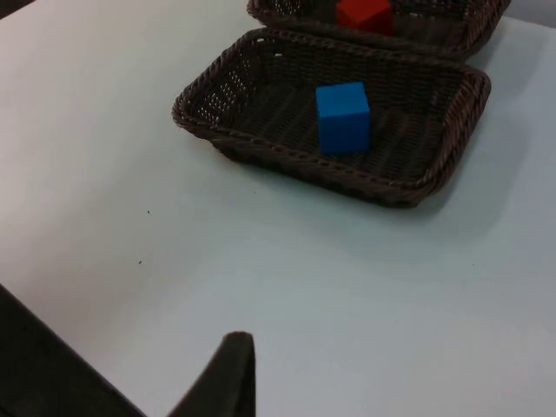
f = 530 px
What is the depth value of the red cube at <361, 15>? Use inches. roughly 24.7 in
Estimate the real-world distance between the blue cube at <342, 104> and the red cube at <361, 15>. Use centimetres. roughly 16.6 cm
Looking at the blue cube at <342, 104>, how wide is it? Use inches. roughly 2.0 in
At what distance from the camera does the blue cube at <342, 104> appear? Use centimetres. roughly 52.6 cm
